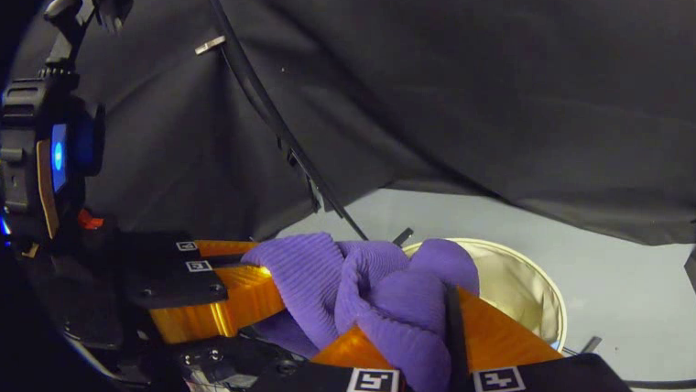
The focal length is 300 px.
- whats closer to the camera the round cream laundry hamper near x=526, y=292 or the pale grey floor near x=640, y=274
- The round cream laundry hamper
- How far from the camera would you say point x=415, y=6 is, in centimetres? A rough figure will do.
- Roughly 49 centimetres
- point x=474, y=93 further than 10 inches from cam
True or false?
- True
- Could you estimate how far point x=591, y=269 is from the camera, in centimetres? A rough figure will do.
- Roughly 64 centimetres
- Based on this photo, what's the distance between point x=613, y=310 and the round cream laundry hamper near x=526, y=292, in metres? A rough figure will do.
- Roughly 0.48 metres
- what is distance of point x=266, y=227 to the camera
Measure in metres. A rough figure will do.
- Roughly 1.32 metres
